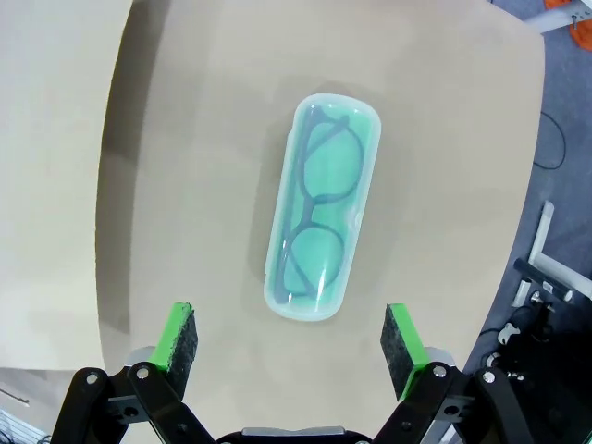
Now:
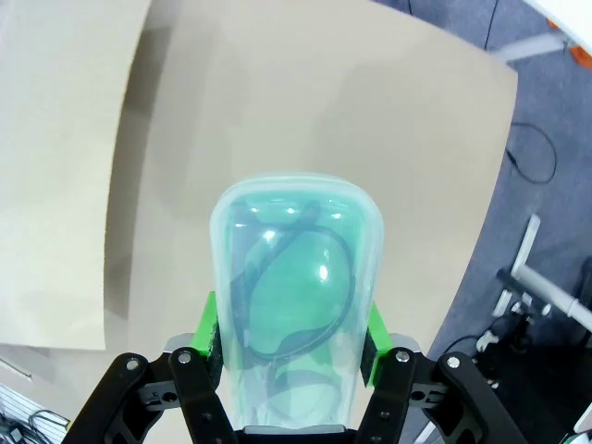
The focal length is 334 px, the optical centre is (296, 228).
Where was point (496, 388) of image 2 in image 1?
[521, 381]
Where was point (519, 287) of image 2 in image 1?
[538, 275]
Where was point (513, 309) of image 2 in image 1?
[533, 298]
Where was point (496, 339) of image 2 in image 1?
[517, 330]
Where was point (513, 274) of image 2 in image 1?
[531, 263]
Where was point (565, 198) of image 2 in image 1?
[577, 182]
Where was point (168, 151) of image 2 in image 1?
[169, 131]
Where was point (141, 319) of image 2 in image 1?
[147, 333]
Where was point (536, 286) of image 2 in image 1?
[555, 273]
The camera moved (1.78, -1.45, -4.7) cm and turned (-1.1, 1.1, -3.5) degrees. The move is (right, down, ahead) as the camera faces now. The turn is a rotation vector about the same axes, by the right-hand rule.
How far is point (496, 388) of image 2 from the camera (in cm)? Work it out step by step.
In image 1: (521, 381)
Lens distortion: too large to triangulate
Depth by eye ≈ 117.2 cm
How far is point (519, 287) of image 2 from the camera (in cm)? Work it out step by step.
In image 1: (538, 275)
Lens distortion: too large to triangulate
Depth by eye ≈ 116.1 cm
